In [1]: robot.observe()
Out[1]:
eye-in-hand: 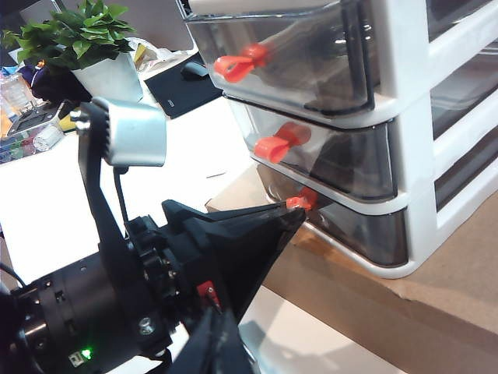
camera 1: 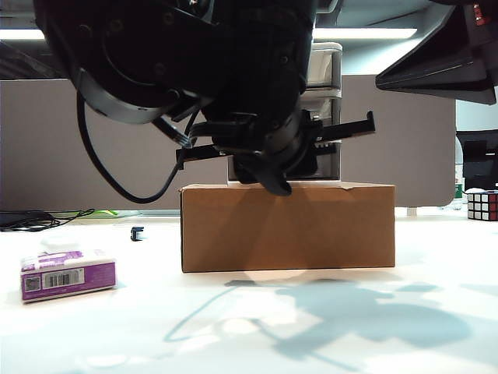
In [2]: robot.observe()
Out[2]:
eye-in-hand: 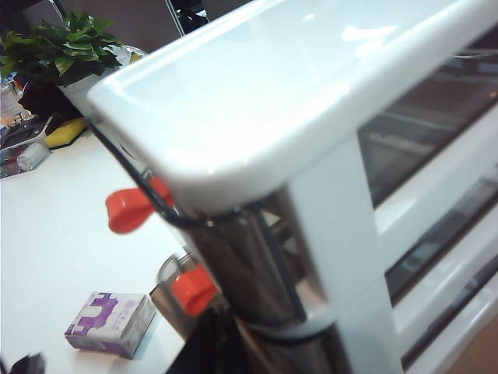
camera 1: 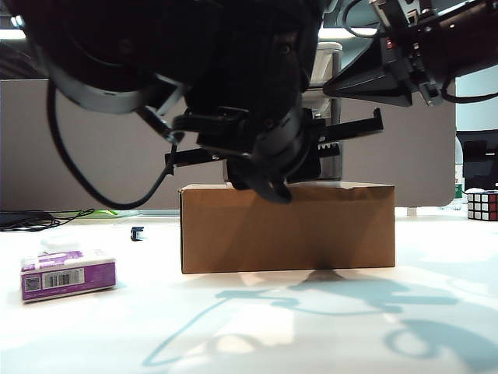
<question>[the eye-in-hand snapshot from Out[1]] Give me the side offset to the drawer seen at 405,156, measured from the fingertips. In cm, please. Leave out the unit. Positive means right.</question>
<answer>+7.3</answer>
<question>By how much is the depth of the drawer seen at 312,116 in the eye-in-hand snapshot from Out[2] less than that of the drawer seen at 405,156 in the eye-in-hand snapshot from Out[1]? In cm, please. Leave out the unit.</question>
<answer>8.7</answer>
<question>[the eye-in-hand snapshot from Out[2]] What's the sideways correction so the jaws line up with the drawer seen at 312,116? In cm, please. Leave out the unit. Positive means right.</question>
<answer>+2.0</answer>
